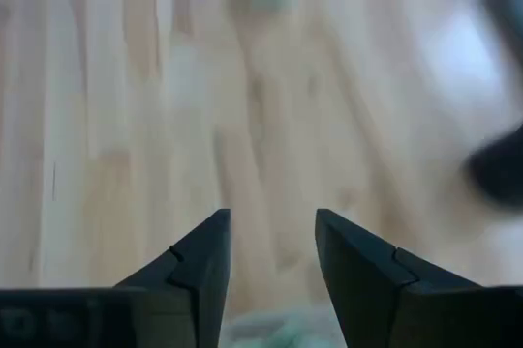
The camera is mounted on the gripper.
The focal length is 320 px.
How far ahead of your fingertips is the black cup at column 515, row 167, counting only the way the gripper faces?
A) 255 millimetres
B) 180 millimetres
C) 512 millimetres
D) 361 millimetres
B
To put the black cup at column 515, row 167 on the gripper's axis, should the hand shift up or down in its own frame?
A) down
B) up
A
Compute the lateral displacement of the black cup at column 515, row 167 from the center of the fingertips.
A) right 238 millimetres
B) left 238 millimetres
A
